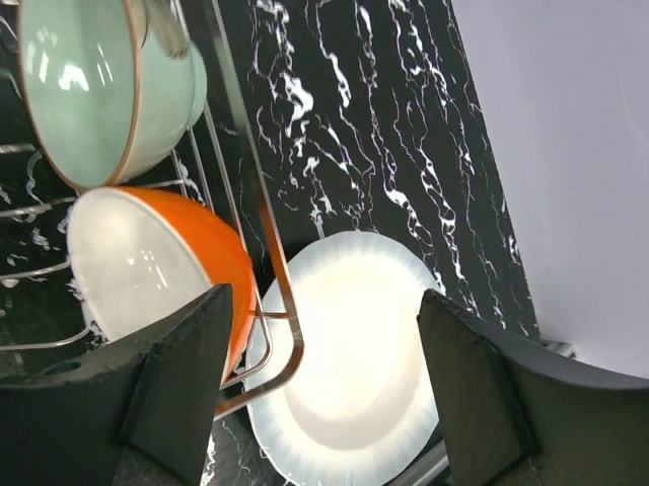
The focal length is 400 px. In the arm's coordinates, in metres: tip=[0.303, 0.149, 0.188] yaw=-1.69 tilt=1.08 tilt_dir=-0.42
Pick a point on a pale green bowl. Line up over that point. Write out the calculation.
Pale green bowl: at (101, 81)
Where the gripper would land: (214, 300)
Gap right in the image ≈ -0.084 m
Gap up in the image ≈ 0.126 m
Image right, in the arm's axes = (cos(yaw), sin(yaw)) = (cos(-1.69), sin(-1.69)) = (-0.119, -0.993)
Image up, in the arm's axes = (-sin(yaw), cos(yaw)) = (0.993, -0.119)
Move = gap right × image right + gap up × image up = -0.084 × (-0.119, -0.993) + 0.126 × (0.993, -0.119) = (0.135, 0.068) m
New position = tip + move = (0.303, 0.149) + (0.135, 0.068) = (0.438, 0.217) m
Distance to move = √(0.135² + 0.068²) = 0.151 m
Already lined up (within 0.02 m)? 0.151 ≥ 0.02, so no
